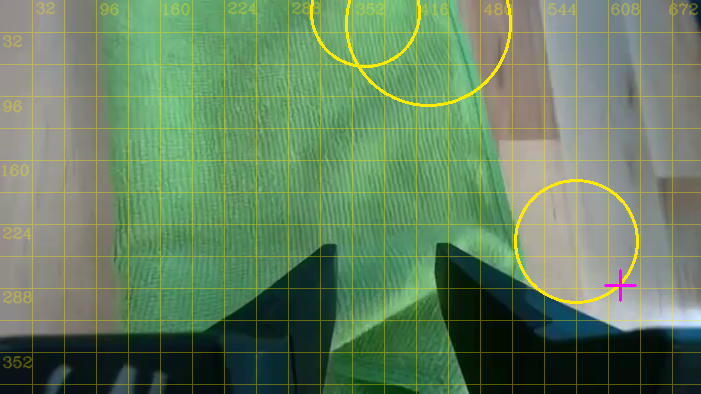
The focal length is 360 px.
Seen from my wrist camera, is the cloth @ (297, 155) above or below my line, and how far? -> Looks like 22 millimeters up.
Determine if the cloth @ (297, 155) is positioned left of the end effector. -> yes
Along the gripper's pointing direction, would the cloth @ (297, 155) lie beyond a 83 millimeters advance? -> no
